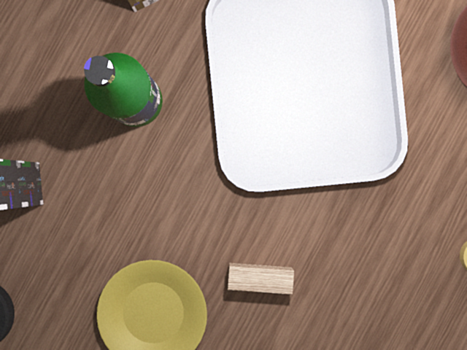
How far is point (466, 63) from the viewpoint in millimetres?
1061

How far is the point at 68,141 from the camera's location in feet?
3.51

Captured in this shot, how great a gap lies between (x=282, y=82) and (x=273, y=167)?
0.12 meters

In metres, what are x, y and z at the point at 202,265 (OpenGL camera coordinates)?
(-0.045, -0.130, -1.070)

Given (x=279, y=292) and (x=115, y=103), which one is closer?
(x=115, y=103)

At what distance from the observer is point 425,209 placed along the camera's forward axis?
1071 millimetres

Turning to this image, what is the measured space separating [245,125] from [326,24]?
0.611 feet

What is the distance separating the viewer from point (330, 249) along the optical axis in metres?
1.07

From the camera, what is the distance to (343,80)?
1069mm

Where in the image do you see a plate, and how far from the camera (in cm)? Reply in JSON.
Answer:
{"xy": [152, 308], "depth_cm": 106.6}

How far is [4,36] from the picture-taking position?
107.2cm

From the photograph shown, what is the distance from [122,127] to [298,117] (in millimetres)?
254

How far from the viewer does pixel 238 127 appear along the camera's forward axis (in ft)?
3.50

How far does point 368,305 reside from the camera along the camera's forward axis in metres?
1.07

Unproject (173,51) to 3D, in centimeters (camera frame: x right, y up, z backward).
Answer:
(-8.7, 17.9, -107.2)

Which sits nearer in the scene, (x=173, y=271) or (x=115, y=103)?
(x=115, y=103)

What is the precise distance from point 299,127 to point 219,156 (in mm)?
127
